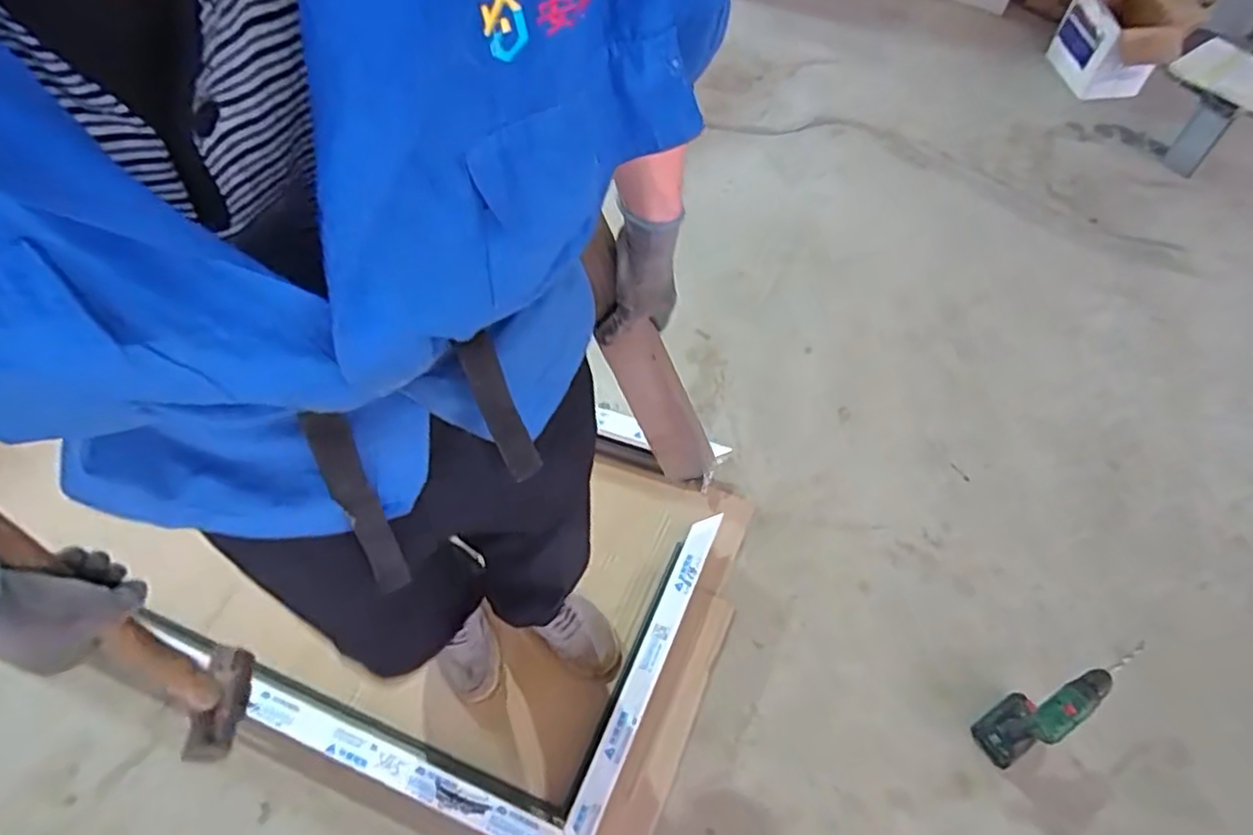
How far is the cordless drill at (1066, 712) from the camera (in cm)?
113.1
